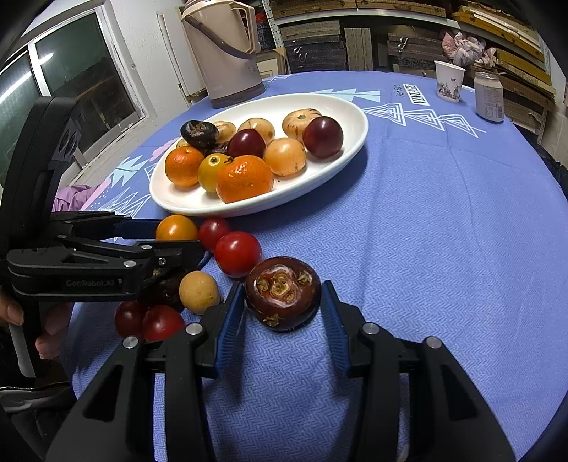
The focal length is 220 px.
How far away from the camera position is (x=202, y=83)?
134.4 centimetres

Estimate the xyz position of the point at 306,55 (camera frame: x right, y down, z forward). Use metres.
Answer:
(0.166, -1.142, 1.047)

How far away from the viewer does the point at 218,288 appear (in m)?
0.134

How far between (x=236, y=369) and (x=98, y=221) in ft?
0.509

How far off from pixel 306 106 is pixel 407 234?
0.786ft

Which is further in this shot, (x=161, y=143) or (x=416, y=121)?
(x=161, y=143)

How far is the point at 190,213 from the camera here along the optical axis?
154 mm

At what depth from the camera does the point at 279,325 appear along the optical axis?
0.105 meters

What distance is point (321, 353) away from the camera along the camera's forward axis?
0.103 metres

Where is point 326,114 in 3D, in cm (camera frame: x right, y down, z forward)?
(6.1, -15.9, 25.5)

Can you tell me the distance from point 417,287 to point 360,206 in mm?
78

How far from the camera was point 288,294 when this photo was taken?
10.7 centimetres

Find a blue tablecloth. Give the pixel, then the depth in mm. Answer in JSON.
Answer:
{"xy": [443, 227], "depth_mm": 130}

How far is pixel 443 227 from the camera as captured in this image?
13.1 cm

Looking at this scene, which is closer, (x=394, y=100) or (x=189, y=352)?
(x=189, y=352)

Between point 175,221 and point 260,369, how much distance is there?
118 millimetres

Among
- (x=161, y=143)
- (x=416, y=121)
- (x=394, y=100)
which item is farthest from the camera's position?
(x=161, y=143)

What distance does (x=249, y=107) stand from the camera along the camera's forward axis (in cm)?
30.6

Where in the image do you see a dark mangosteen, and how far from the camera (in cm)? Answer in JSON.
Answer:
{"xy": [283, 291], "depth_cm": 10.8}
